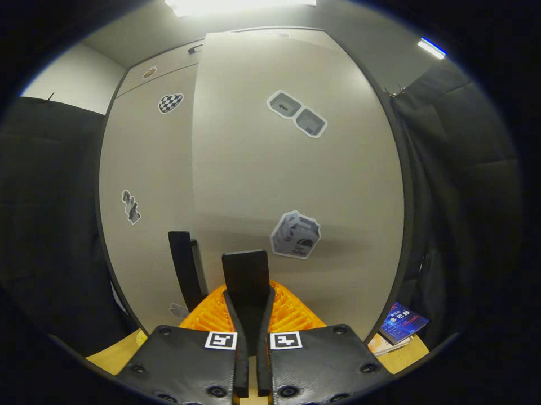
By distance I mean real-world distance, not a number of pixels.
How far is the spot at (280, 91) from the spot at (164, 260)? 349 mm
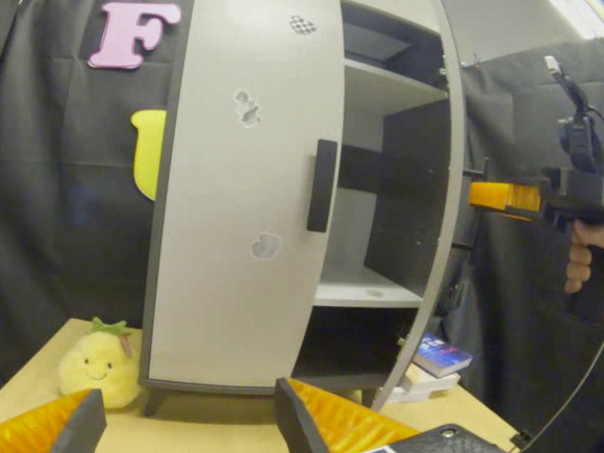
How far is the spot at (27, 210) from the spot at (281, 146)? 882 mm
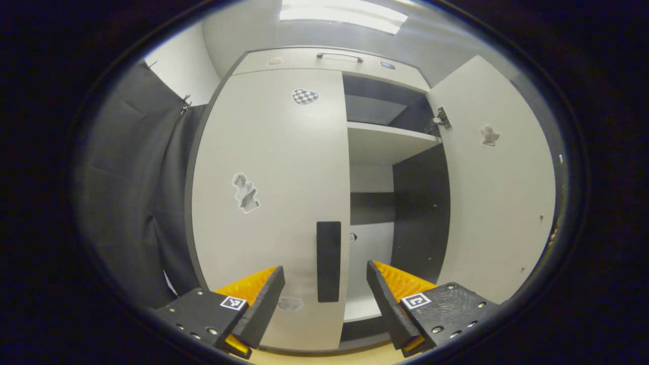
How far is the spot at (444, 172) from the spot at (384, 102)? 276 mm
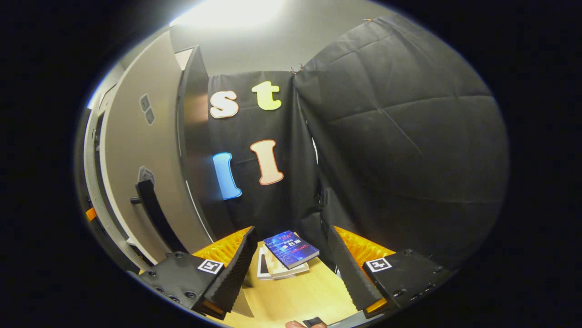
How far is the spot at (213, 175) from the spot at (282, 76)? 1025 mm
